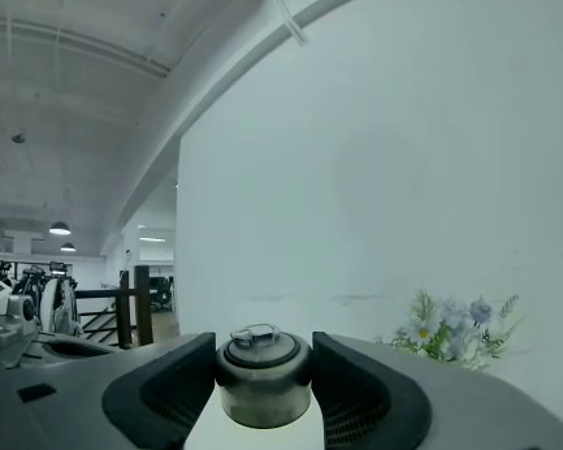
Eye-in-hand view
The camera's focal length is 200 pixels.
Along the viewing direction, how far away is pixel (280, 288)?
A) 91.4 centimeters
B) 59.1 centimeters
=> B
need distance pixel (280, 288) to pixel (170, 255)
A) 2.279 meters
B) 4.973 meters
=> B
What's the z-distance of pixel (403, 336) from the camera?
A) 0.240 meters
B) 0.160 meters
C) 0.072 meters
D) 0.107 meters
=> A
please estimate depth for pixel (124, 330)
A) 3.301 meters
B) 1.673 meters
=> B
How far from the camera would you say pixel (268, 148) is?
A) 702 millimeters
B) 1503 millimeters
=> A
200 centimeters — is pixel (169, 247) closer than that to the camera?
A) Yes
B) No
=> B
